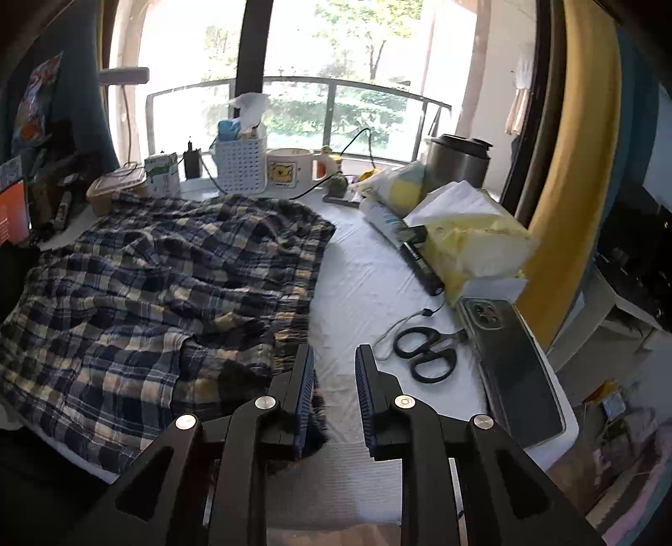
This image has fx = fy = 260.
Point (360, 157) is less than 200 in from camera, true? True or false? True
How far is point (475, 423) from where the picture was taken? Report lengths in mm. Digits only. 64
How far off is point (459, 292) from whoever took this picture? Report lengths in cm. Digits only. 24.7
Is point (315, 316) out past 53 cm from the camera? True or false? False
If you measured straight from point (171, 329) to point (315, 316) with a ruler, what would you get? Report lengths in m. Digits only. 0.132
